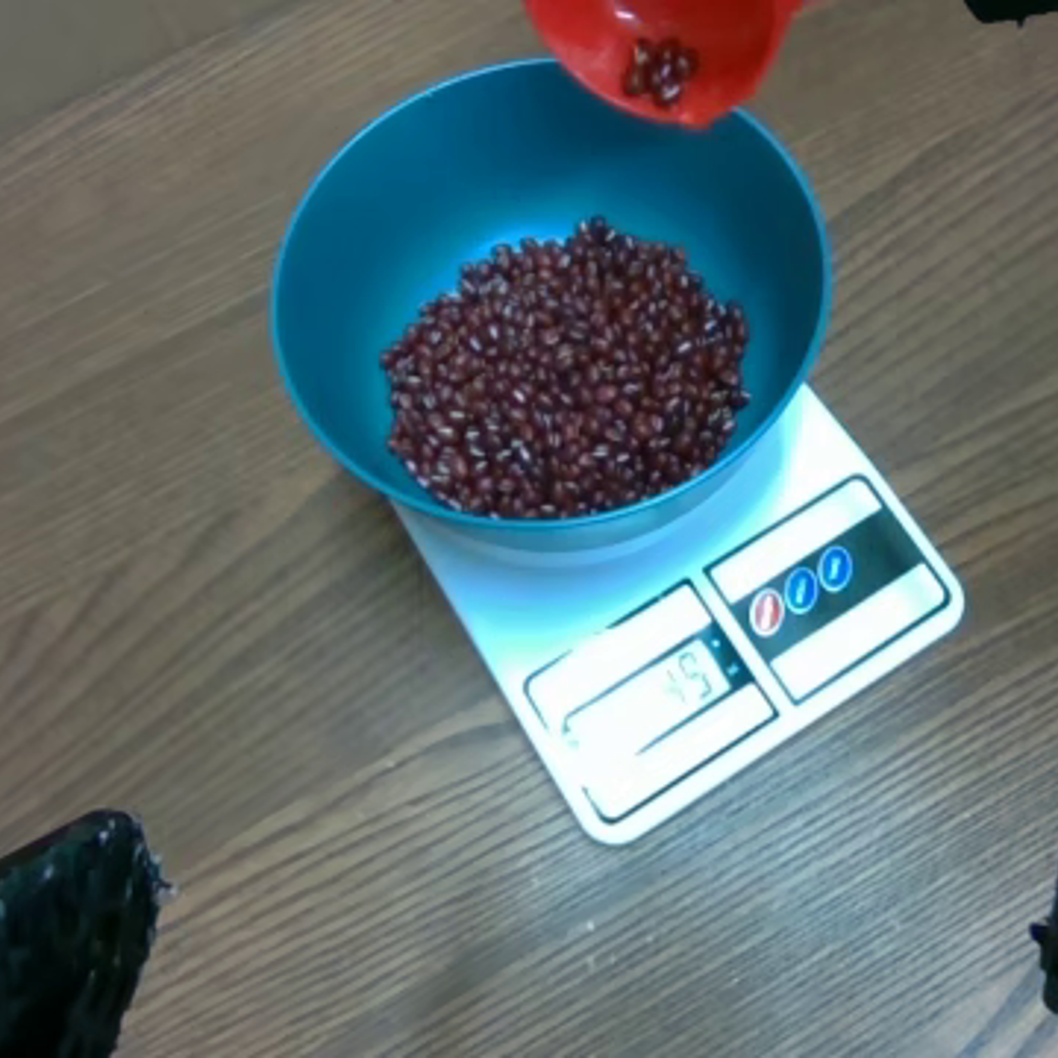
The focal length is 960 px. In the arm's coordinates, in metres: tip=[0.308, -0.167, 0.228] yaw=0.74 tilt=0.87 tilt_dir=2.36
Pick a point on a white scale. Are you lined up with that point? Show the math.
White scale: pixel (677, 645)
Going straight down, the gripper lands at: (655, 927)
Gap right in the image ≈ 0.009 m
Gap up in the image ≈ 0.088 m
Image right, in the arm's axes = (cos(yaw), sin(yaw)) = (cos(0.74), sin(0.74)) = (0.738, 0.674)
Image up, in the arm's axes = (-sin(yaw), cos(yaw)) = (-0.674, 0.738)
Move = gap right × image right + gap up × image up = 0.009 × (0.738, 0.674) + 0.088 × (-0.674, 0.738) = (-0.053, 0.071) m
Goal = tip + move = (0.308, -0.167) + (-0.053, 0.071) = (0.255, -0.096) m
Length of the move = √((-0.053)² + 0.071²) = 0.089 m
Lined up (within 0.02 m)? 0.089 ≥ 0.02, so no
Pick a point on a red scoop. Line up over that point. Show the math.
Red scoop: pixel (727, 57)
Going straight down, the gripper lands at: (655, 927)
Gap right in the image ≈ 0.021 m
Gap up in the image ≈ 0.184 m
Image right, in the arm's axes = (cos(yaw), sin(yaw)) = (cos(0.74), sin(0.74)) = (0.738, 0.674)
Image up, in the arm's axes = (-sin(yaw), cos(yaw)) = (-0.674, 0.738)
Move = gap right × image right + gap up × image up = 0.021 × (0.738, 0.674) + 0.184 × (-0.674, 0.738) = (-0.109, 0.150) m
Goal = tip + move = (0.308, -0.167) + (-0.109, 0.150) = (0.199, -0.017) m
Length of the move = √((-0.109)² + 0.150²) = 0.185 m
Lined up to begin with (within 0.02 m)? 0.185 ≥ 0.02, so no
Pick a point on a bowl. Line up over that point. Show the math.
Bowl: pixel (501, 160)
Going straight down, the gripper lands at: (655, 927)
Gap right in the image ≈ -0.052 m
Gap up in the image ≈ 0.250 m
Image right, in the arm's axes = (cos(yaw), sin(yaw)) = (cos(0.74), sin(0.74)) = (0.738, 0.674)
Image up, in the arm's axes = (-sin(yaw), cos(yaw)) = (-0.674, 0.738)
Move = gap right × image right + gap up × image up = -0.052 × (0.738, 0.674) + 0.250 × (-0.674, 0.738) = (-0.207, 0.149) m
Goal = tip + move = (0.308, -0.167) + (-0.207, 0.149) = (0.101, -0.018) m
Length of the move = √((-0.207)² + 0.149²) = 0.255 m
Lined up to begin with (within 0.02 m)? 0.255 ≥ 0.02, so no
